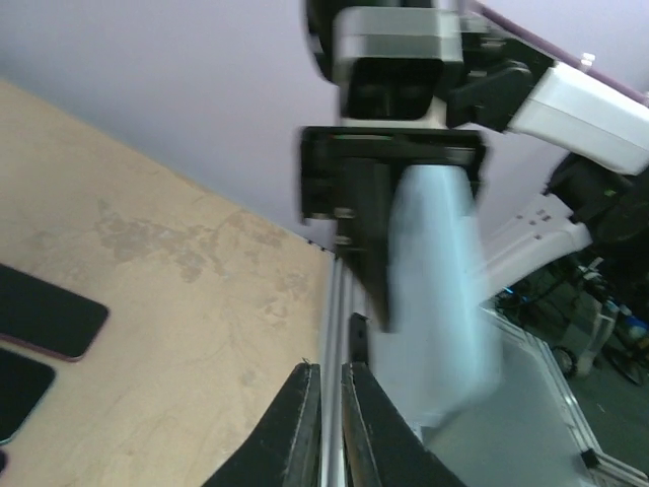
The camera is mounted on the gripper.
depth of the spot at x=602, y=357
~130.7 in
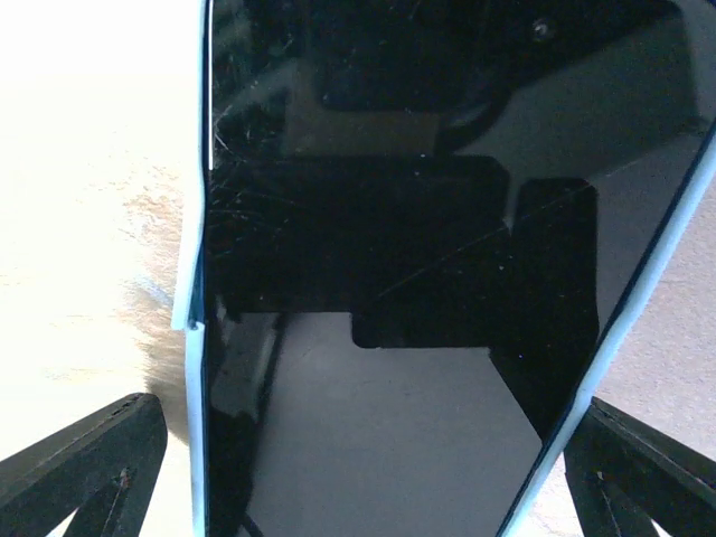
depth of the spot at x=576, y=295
~3.3 in
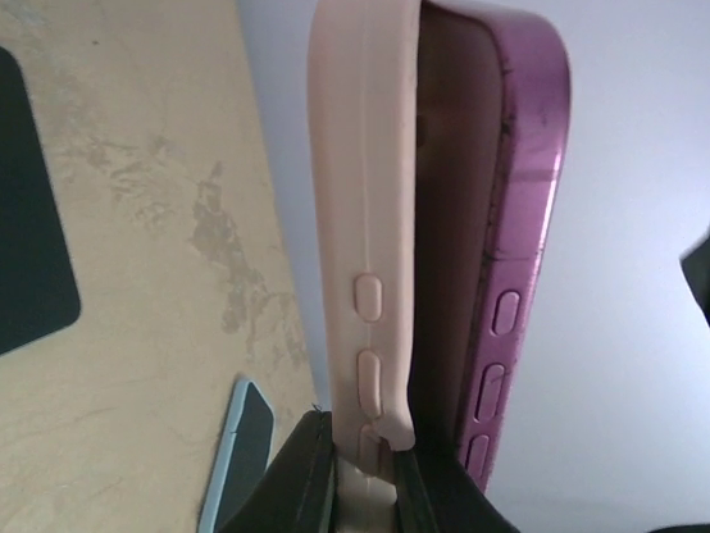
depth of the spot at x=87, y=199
~12.1 in
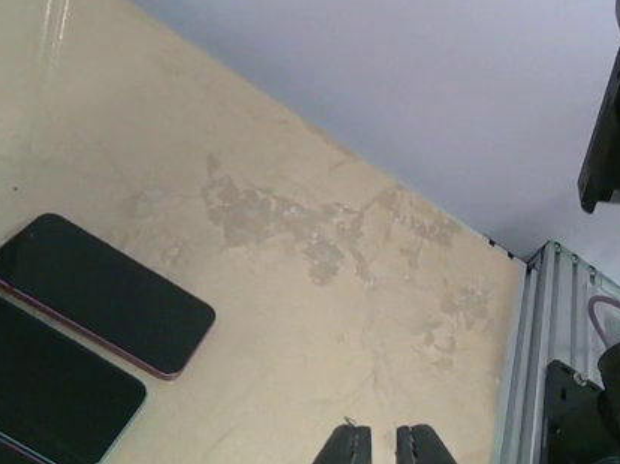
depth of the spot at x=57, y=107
~21.4 in
